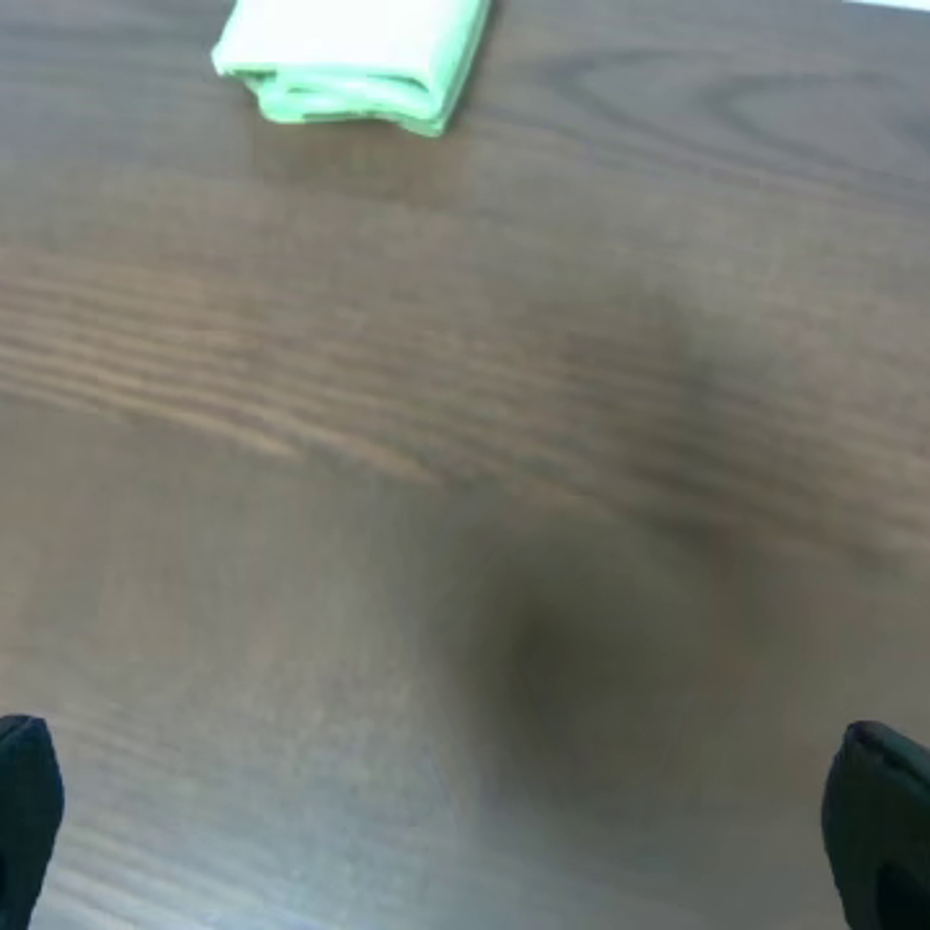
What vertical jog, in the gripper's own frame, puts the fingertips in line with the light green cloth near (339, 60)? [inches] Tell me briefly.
It's 2.8 inches up.
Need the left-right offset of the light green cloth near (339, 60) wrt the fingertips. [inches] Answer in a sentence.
Seen from the wrist camera, the light green cloth near (339, 60) is offset from the fingertips by 1.8 inches to the left.
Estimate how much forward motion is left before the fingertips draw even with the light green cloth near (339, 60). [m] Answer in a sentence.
The fingertips would come level with the light green cloth near (339, 60) after a forward move of 0.375 metres.
